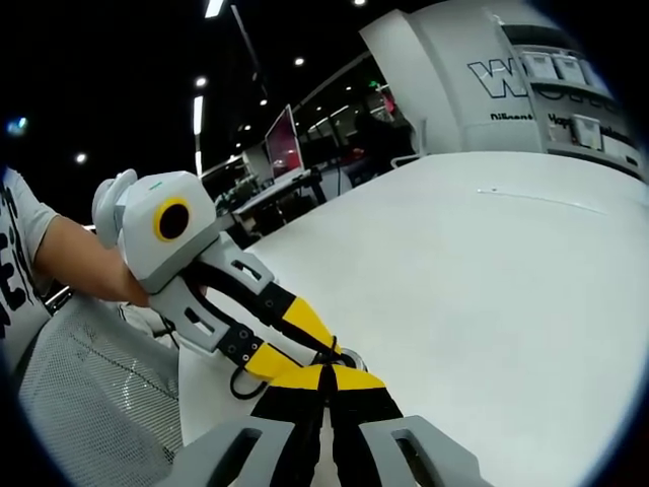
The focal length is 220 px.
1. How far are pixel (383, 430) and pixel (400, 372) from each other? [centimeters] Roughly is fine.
9 centimeters or so.
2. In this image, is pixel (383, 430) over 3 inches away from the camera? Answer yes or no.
No
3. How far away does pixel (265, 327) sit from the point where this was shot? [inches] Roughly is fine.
Roughly 9 inches from the viewpoint.
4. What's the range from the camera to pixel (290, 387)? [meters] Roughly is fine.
Roughly 0.08 meters from the viewpoint.
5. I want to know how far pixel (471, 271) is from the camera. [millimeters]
That's 178 millimeters.
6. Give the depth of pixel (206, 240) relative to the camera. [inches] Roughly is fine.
Maybe 6 inches.
